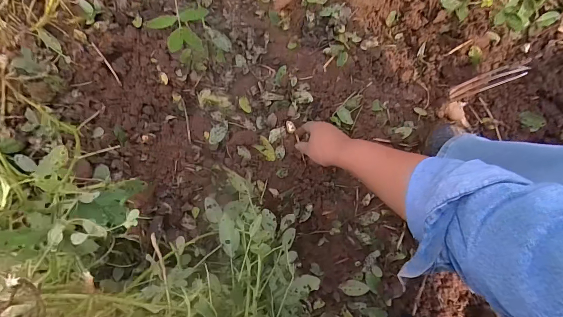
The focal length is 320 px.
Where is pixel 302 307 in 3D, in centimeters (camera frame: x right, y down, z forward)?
(4.2, 29.8, 63.9)

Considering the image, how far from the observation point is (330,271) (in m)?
0.627

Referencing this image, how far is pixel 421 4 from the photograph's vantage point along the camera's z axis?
69.9 cm

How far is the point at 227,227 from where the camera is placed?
1.596ft

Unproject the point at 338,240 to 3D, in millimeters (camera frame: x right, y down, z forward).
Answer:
(114, 162, 635)

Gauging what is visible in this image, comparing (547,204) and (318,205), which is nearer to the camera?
(547,204)

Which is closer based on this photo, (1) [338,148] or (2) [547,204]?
(2) [547,204]

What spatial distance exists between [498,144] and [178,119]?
0.566 m

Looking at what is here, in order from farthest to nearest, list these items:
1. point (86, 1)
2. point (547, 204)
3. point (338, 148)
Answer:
point (86, 1), point (338, 148), point (547, 204)

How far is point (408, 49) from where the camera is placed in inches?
27.27

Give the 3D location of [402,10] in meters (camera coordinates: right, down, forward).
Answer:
(0.267, -0.326, 0.703)

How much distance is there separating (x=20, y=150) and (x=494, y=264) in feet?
2.459

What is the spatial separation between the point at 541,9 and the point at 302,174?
62.1cm

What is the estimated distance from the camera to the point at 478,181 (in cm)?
28.5

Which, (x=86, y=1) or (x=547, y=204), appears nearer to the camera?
(x=547, y=204)

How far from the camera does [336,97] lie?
66.5 centimetres

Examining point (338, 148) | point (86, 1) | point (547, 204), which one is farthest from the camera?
point (86, 1)

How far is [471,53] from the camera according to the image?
66.6 centimetres

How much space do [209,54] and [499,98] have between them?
0.587 meters

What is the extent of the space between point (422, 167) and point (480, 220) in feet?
0.305

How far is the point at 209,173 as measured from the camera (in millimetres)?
629

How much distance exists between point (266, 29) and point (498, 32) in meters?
0.485

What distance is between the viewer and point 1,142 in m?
0.587
